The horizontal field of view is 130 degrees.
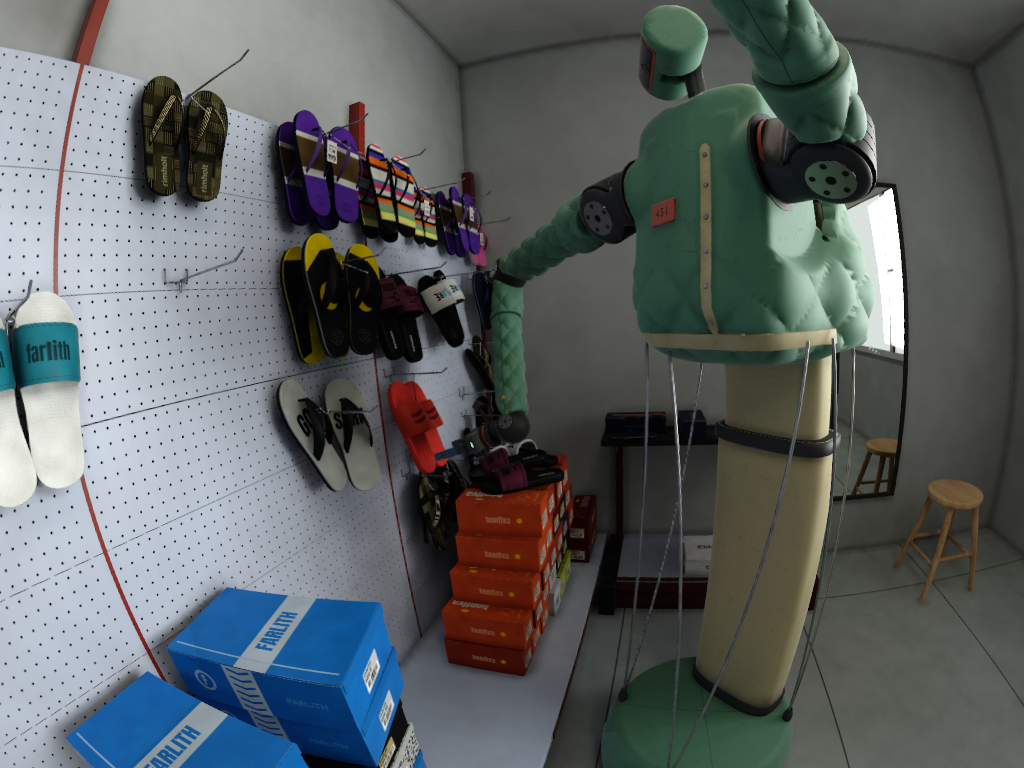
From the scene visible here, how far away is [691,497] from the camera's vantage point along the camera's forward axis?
6.450ft

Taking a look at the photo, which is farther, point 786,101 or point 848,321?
point 848,321

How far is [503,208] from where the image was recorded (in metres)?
2.009

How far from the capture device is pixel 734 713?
842 millimetres

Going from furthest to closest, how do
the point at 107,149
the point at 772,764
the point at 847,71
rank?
the point at 772,764 > the point at 107,149 > the point at 847,71

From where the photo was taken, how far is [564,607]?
5.089 feet

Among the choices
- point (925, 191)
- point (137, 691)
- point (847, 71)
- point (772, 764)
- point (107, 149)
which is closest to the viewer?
point (847, 71)

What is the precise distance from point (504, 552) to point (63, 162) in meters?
1.399

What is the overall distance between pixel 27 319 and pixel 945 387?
118.43 inches

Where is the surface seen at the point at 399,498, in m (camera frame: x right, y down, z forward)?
(-0.356, 0.362, 1.363)

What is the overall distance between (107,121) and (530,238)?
3.296ft

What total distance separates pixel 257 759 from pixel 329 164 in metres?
1.091

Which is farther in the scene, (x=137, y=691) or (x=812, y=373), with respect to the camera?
(x=812, y=373)

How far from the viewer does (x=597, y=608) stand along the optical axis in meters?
1.733

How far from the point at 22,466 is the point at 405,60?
1808mm

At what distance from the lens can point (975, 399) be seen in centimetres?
141.6

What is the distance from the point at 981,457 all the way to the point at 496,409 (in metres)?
2.645

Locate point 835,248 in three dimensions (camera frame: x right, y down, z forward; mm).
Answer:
(540, -226, 592)

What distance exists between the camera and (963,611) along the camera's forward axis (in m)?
1.010

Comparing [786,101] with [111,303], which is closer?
[786,101]

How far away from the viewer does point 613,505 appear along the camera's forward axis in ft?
6.845

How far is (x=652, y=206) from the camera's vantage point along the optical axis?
70.8 centimetres

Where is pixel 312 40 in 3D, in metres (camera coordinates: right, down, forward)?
(-0.577, -0.993, 0.944)
